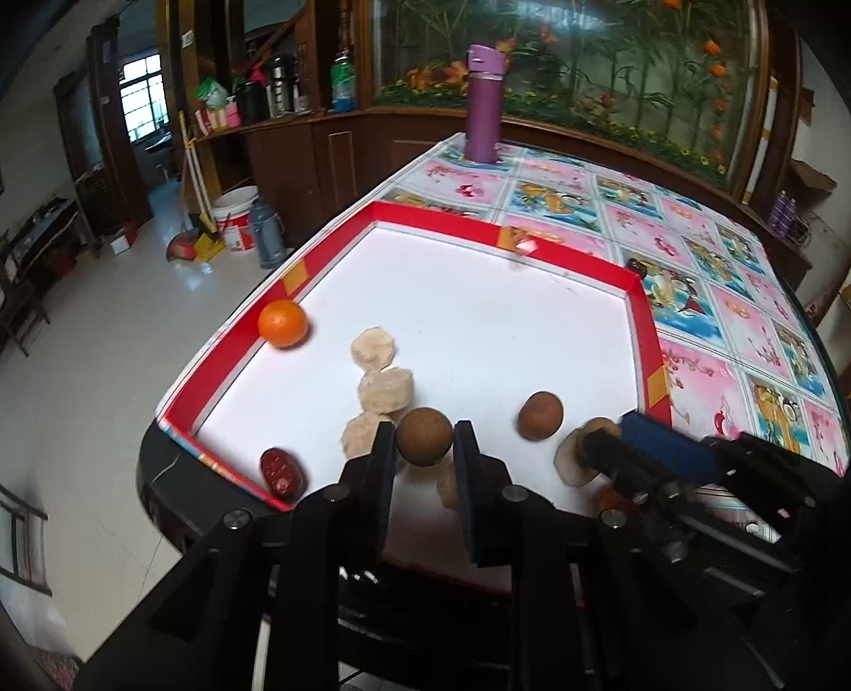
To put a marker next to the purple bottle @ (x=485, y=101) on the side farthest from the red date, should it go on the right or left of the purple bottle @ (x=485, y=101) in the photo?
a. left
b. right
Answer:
b. right
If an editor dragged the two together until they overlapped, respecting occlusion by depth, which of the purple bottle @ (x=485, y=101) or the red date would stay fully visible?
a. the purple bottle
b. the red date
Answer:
b. the red date
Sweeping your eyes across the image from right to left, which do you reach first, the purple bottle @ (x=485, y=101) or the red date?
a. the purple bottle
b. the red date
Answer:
a. the purple bottle
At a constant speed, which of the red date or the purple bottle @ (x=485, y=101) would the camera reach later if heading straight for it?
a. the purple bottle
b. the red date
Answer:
a. the purple bottle
